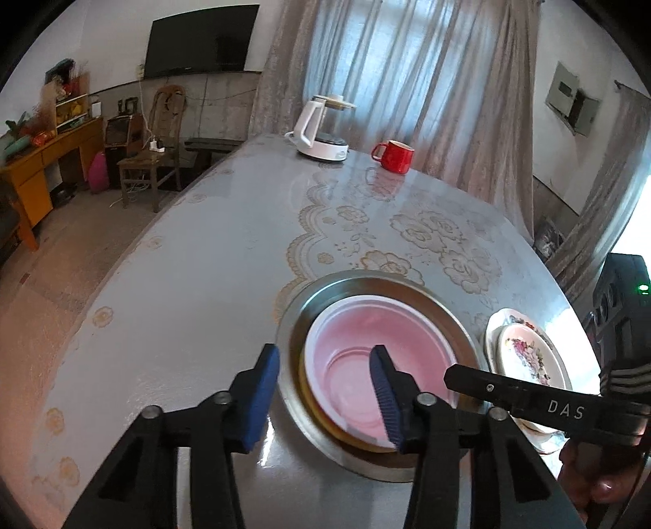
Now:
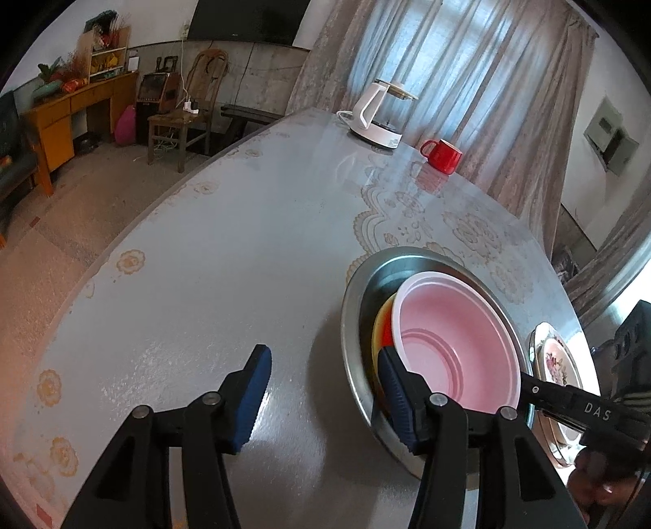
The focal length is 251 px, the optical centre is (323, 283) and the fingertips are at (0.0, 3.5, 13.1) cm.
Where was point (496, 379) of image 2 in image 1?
[437, 385]
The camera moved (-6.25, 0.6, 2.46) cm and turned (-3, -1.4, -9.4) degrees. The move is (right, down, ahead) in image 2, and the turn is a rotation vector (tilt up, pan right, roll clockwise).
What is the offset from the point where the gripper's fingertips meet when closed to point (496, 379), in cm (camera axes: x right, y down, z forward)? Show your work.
In image 1: (437, 385)
Lens distortion: too large to triangulate
Estimated depth ≈ 14.6 cm
Right of the camera ≈ 13.1 cm
Down from the camera ≈ 7.2 cm
From the fingertips = (right, down, depth) − fingertips = (13.1, 7.2, 14.6) − (0.0, 3.5, 13.1) = (13.1, 3.7, 1.5) cm
Between the fingers? no
